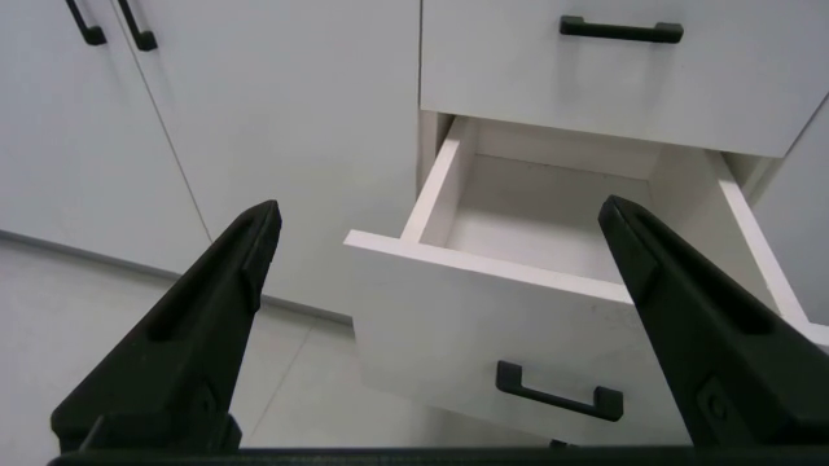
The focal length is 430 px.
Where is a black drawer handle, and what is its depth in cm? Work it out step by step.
Location: (666, 33)
Endpoints: (559, 24), (682, 34)
Apparent size = √((682 − 559)² + (34 − 24)²) = 123 px
Physical size ≈ 10.2 cm
Depth = focal length × physical size / apparent size = 430 × 10.2 / 123 = 35.7 cm
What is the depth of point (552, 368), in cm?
33.3
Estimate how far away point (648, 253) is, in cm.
10.5
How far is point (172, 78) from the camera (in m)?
0.535
